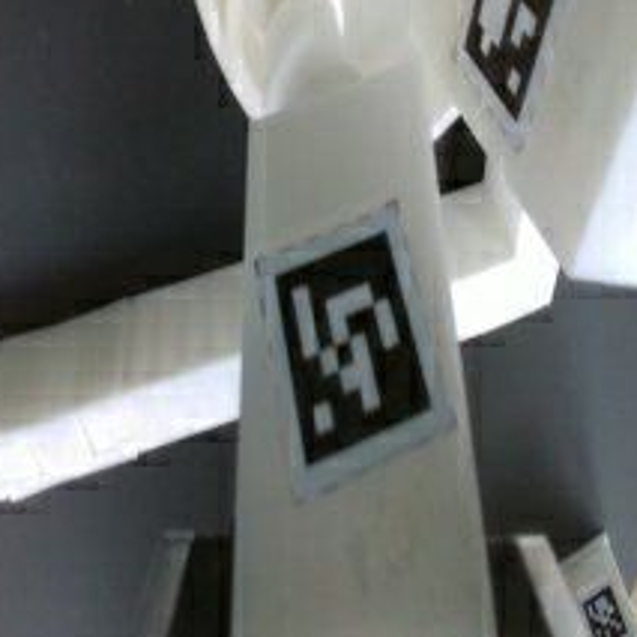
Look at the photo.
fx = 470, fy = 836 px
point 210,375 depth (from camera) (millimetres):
176
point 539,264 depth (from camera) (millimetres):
184
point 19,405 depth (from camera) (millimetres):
176
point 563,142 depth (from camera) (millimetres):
94
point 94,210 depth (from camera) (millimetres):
177
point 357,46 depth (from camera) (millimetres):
159
